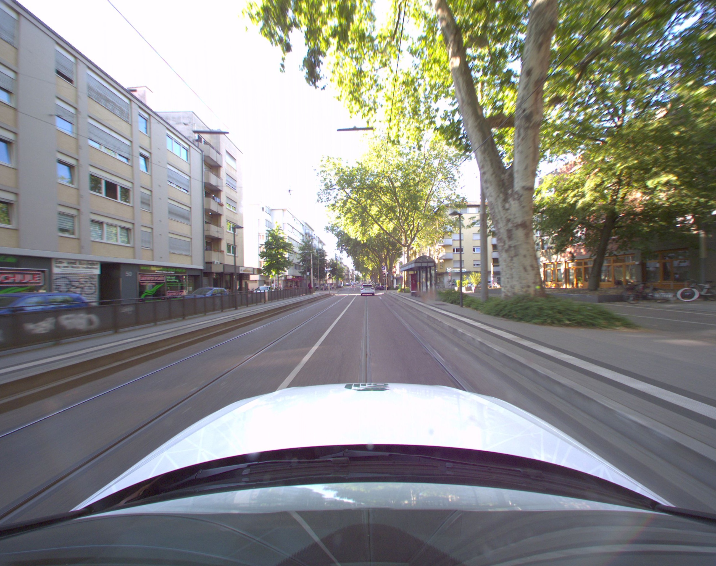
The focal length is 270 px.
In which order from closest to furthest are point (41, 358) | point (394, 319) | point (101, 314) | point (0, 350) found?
point (41, 358) → point (0, 350) → point (101, 314) → point (394, 319)

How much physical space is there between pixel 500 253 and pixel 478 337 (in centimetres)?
460

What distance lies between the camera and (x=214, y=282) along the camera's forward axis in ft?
109

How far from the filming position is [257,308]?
46.7 feet

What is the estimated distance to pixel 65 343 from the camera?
6.42m

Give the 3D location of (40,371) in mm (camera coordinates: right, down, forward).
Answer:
(-4824, 1335, 4009)

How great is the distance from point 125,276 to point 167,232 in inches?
204

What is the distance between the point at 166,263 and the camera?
2166 cm

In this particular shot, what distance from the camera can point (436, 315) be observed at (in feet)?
30.9

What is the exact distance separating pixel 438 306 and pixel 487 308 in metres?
3.50

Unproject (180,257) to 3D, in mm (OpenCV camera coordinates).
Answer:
(-16019, -2065, 23552)

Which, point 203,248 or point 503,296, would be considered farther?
point 203,248

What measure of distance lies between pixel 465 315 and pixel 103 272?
2247cm

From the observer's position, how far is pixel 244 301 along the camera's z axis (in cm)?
1604

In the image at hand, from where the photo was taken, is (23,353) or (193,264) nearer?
(23,353)

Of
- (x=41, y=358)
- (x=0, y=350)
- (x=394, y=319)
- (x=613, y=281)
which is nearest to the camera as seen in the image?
(x=41, y=358)

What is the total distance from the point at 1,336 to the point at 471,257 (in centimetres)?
5698

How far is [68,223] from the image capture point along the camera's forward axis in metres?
14.8

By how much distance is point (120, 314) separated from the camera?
7.92 metres

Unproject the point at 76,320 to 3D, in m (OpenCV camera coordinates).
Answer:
(-7.19, 0.96, 6.72)

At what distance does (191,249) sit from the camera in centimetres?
2484

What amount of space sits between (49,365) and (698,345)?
11.5 metres
